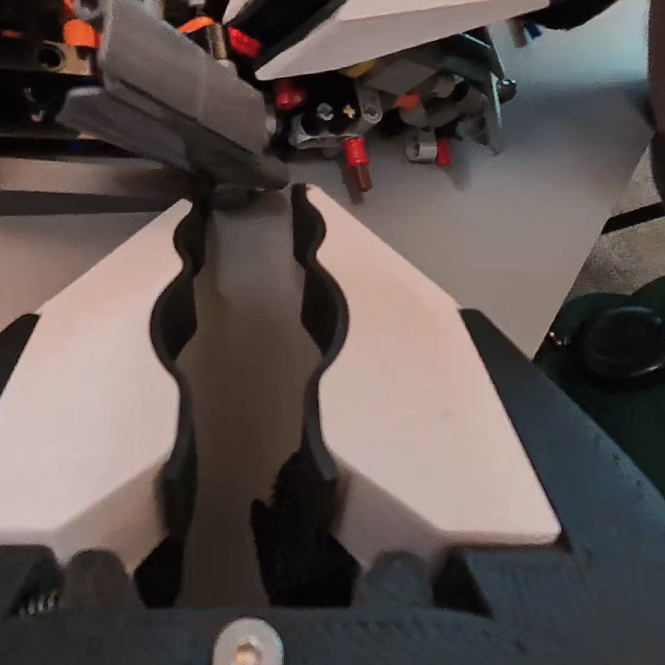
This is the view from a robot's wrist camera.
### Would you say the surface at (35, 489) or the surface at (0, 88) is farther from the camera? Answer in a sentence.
As for the surface at (35, 489) and the surface at (0, 88), the farther away is the surface at (0, 88).

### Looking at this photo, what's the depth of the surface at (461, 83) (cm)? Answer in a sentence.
Measured from the camera, the surface at (461, 83) is 17.4 cm away.

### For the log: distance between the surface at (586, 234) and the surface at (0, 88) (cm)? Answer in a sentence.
The vector from the surface at (586, 234) to the surface at (0, 88) has a length of 22.9 cm.

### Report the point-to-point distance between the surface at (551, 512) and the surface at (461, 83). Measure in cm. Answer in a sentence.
In the real scene, the surface at (551, 512) and the surface at (461, 83) are separated by 14.0 cm, point to point.

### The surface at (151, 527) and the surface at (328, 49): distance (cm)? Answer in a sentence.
Measured point to point, the surface at (151, 527) and the surface at (328, 49) are 10.4 cm apart.

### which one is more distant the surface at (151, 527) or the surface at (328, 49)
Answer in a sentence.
Seen from the camera, of the surface at (151, 527) and the surface at (328, 49) the further one is the surface at (328, 49).

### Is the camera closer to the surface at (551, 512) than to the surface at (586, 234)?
Yes.

